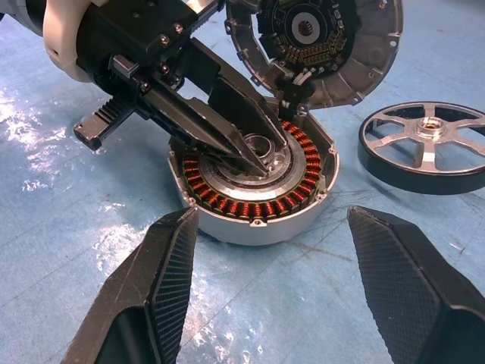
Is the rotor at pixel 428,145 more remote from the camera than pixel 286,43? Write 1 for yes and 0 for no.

1

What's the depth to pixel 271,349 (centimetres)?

14.0 centimetres

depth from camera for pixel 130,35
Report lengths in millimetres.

126 millimetres

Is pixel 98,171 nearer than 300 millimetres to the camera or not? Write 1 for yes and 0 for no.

1

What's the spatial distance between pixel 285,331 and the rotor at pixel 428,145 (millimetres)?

143 millimetres

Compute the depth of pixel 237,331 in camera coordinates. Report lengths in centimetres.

14.4 centimetres

